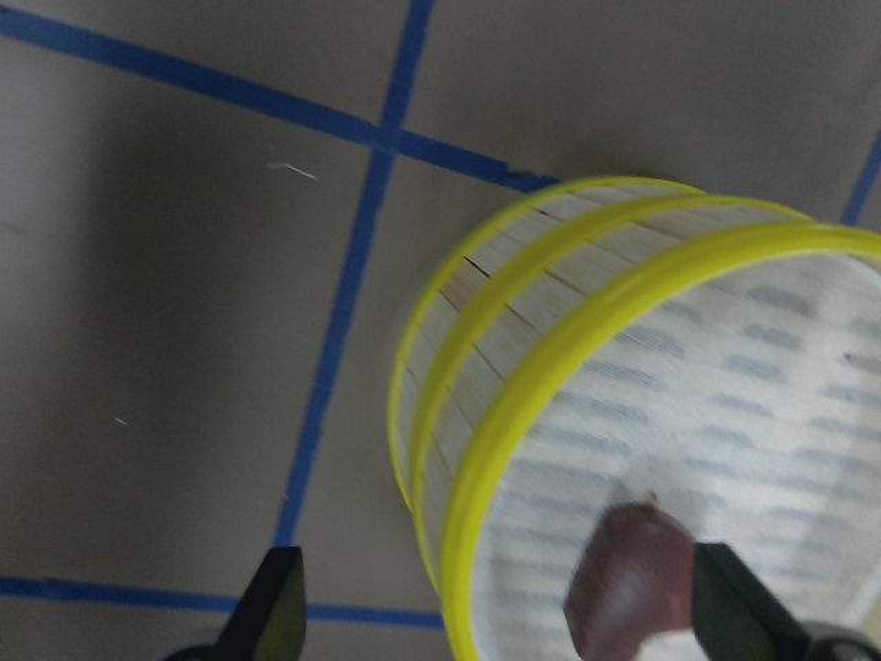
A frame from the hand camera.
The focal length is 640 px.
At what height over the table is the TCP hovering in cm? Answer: 15.1
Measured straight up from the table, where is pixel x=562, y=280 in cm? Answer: 8.7
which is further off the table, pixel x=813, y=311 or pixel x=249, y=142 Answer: pixel x=813, y=311
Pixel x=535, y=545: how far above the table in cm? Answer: 8.8
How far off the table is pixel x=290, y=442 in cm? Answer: 0.0
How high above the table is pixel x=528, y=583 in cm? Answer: 8.7
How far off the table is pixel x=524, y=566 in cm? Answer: 8.8
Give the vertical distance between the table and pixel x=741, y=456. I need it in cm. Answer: 8.4
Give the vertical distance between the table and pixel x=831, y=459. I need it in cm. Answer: 7.9
